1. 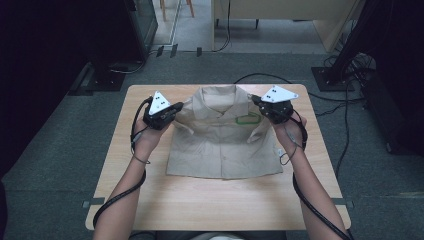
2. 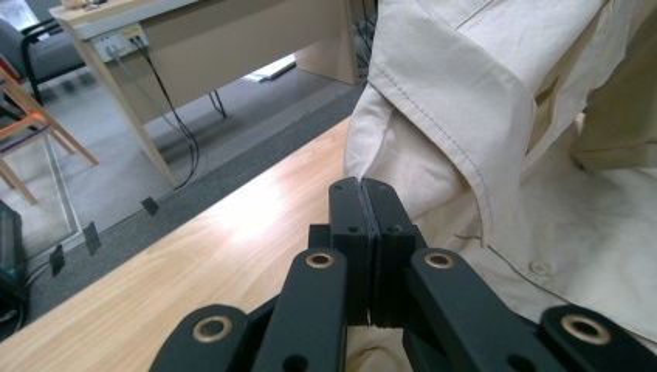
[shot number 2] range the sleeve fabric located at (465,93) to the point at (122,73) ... 1.41m
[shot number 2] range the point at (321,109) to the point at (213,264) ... 1.65m
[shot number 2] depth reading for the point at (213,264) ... 0.31m
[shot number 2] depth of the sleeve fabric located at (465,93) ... 0.13m
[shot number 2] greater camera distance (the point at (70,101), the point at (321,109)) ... the point at (70,101)
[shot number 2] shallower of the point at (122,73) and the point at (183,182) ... the point at (122,73)
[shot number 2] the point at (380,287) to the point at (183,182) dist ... 1.66m
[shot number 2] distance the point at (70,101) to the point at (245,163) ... 2.16m
